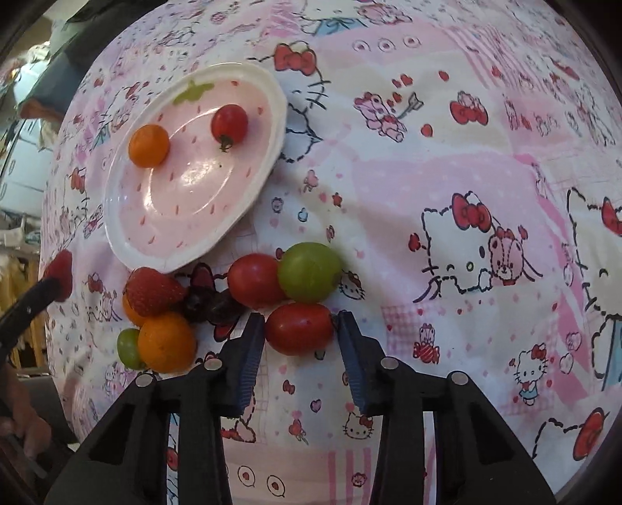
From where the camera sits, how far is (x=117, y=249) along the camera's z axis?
0.530ft

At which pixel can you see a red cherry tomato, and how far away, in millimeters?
(299,328), 115 millimeters

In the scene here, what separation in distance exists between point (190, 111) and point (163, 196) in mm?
93

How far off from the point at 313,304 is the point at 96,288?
0.234 meters

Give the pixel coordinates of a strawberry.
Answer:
(152, 291)

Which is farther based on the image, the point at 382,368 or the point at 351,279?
the point at 351,279

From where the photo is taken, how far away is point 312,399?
0.114 meters

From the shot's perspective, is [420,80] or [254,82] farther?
[254,82]

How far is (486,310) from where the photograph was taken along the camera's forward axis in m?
0.096

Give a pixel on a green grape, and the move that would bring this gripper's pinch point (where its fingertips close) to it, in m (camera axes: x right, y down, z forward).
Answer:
(309,278), offset (0.003, -0.027, -0.012)

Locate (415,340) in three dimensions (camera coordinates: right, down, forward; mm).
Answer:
(59, 42, 108)

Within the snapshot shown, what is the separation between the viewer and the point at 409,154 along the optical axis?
122 mm

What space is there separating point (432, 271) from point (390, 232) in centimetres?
3.0

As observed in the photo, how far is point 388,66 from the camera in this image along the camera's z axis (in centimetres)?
12.7

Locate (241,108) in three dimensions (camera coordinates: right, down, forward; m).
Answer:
(-0.045, -0.114, 0.153)

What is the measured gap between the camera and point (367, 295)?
0.122 metres

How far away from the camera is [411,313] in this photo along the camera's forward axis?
0.112 m

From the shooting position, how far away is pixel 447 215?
10.3 centimetres

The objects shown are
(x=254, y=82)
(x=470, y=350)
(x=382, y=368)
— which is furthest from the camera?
(x=254, y=82)

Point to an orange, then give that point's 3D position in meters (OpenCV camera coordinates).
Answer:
[167,342], at (-0.081, 0.051, 0.123)

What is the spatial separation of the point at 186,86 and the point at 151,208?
0.427 feet
